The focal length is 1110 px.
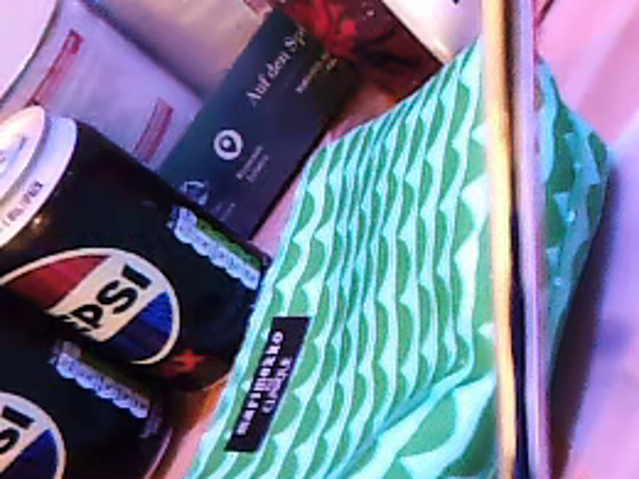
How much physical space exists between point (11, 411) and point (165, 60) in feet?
0.541

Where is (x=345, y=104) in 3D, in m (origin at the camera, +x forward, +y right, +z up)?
(0.508, 0.012, 0.061)

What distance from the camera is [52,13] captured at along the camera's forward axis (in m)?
0.457

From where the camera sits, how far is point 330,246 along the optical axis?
1.345ft

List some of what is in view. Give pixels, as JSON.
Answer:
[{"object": "stand", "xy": [509, 50]}]

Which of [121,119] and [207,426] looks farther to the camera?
[121,119]

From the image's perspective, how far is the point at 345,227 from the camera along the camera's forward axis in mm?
403

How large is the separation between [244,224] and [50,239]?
0.385ft

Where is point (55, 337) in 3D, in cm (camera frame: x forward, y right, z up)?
(42.0, -9.4, -3.6)

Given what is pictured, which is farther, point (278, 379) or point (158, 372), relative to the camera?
point (158, 372)

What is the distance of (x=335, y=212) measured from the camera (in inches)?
16.34

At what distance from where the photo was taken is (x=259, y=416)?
0.388 metres

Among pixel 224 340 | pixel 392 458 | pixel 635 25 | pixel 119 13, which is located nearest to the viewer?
pixel 392 458

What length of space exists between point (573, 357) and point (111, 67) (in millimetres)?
241

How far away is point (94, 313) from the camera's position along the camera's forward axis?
1.351 feet

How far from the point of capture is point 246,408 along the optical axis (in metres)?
0.395

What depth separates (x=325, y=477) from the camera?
33.7 centimetres
